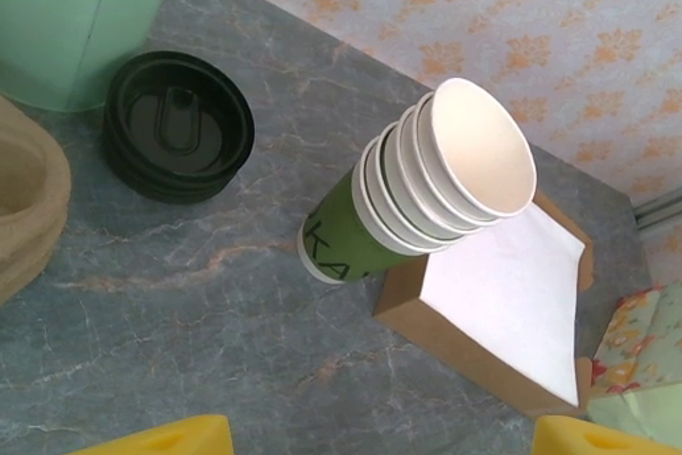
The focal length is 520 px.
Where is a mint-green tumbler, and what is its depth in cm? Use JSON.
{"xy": [57, 3], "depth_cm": 26.1}
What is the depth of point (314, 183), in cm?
44.6
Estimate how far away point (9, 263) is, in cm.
21.4
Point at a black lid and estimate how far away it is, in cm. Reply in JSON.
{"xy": [177, 120], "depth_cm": 33.6}
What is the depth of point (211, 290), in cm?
35.6
